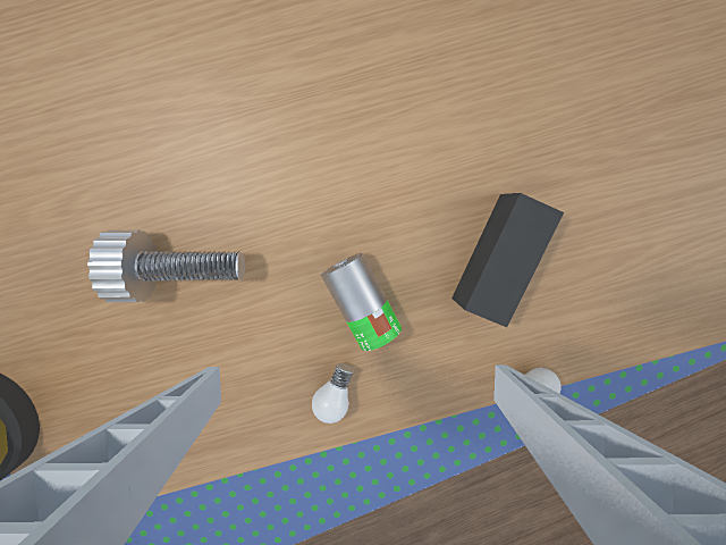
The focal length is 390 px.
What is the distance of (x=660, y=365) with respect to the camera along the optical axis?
1.027 ft

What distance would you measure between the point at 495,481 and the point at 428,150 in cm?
129.5

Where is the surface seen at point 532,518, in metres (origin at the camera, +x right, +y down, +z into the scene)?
(0.555, 0.804, 1.286)

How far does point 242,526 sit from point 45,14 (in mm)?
397

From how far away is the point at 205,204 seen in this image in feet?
0.914

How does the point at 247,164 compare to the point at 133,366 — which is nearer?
the point at 247,164

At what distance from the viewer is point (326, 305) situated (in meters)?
0.294

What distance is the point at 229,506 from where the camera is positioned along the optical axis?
32.0 centimetres

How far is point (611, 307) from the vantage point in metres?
0.302

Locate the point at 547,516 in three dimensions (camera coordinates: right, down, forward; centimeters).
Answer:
(60.4, 79.7, 128.7)

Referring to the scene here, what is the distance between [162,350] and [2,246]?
0.429 ft

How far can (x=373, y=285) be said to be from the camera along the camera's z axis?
0.266 m

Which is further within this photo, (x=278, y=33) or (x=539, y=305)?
(x=539, y=305)

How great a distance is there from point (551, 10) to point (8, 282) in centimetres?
42.4

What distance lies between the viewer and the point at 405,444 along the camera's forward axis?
31.7 cm

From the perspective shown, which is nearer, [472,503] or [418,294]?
[418,294]

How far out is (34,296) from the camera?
0.935ft
